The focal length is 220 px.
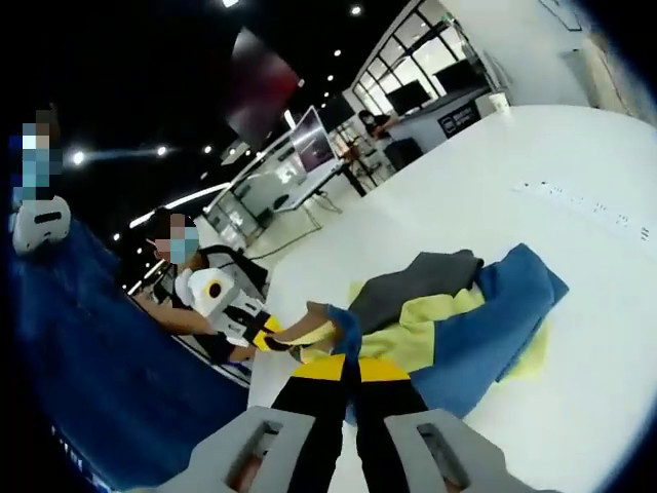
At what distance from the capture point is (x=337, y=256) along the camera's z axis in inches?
19.65

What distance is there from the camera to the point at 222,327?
280 millimetres

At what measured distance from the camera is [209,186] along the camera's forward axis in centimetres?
510.0

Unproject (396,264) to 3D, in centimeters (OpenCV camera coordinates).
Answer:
(8.6, 1.1, 33.8)

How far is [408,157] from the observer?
2388 millimetres

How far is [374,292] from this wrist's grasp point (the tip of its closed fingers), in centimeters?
14.2

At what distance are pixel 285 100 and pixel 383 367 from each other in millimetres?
789

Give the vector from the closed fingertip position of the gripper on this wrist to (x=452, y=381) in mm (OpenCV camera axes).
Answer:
(71, 37, 1)

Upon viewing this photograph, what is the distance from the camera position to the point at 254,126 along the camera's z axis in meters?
0.80

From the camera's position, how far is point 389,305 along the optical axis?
0.23 m

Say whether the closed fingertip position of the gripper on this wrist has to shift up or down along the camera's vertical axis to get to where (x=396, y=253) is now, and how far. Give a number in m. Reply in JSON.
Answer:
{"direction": "up", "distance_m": 0.063}

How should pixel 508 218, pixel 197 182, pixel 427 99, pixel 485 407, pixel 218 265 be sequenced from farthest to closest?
pixel 197 182
pixel 427 99
pixel 218 265
pixel 508 218
pixel 485 407

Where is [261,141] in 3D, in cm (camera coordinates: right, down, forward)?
(-38.4, -55.3, 87.6)

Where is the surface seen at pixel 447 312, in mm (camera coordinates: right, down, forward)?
(96, 50, 179)

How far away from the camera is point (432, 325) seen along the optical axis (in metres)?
0.17

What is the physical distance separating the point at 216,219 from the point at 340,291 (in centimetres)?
649.2

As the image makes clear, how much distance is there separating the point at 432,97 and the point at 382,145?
1.94 metres

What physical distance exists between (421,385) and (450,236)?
9.14 inches

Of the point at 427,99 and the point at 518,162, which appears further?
the point at 427,99

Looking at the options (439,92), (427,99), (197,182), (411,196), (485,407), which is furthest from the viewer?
(197,182)

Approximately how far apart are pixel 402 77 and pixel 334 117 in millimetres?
2941

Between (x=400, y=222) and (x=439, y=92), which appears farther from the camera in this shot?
(x=439, y=92)

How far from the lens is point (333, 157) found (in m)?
0.73

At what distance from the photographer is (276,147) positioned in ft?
17.26

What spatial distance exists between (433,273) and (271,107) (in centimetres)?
79.4

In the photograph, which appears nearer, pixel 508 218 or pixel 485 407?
pixel 485 407

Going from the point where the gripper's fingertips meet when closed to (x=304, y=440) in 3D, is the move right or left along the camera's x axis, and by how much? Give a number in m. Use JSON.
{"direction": "left", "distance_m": 0.022}
